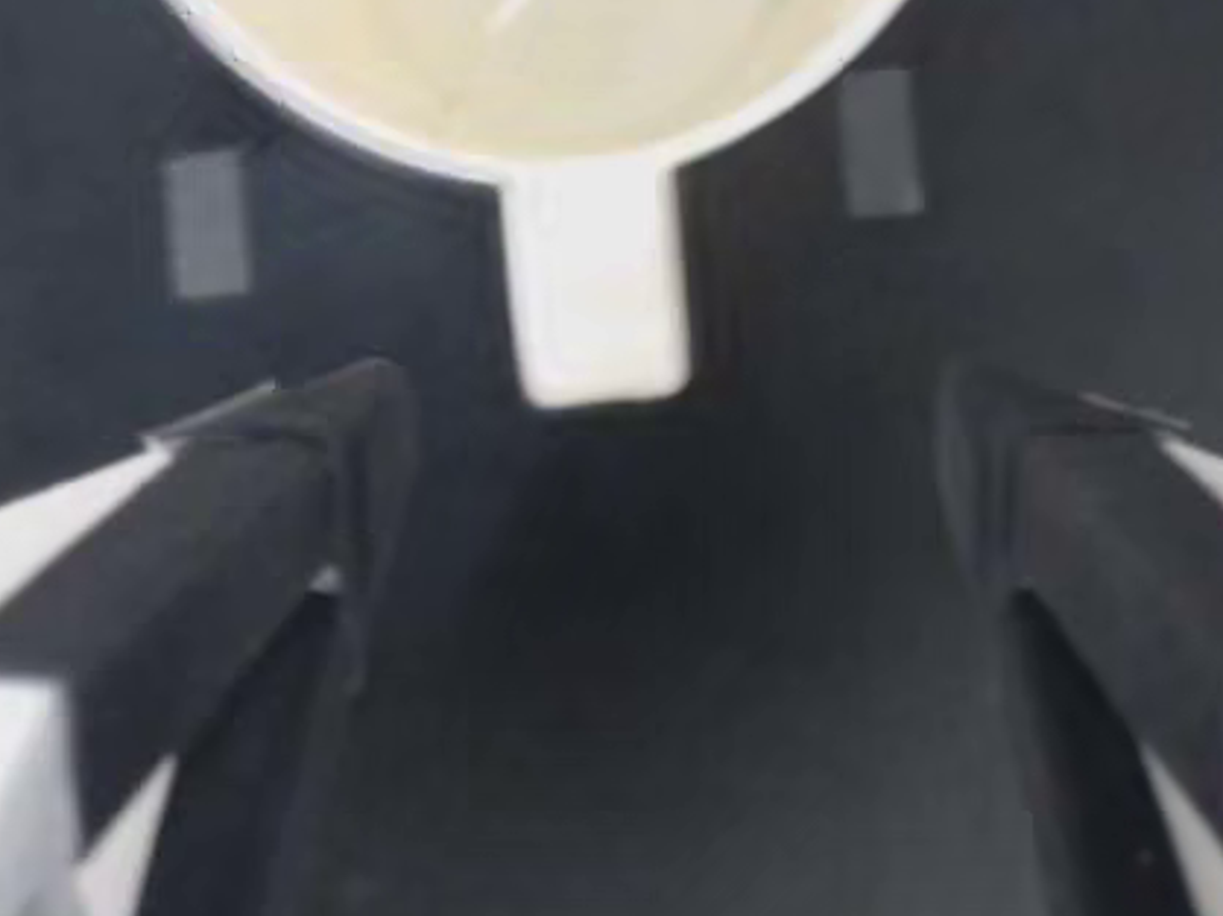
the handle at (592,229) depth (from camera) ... 6.9 in
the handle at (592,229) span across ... 0.7 in
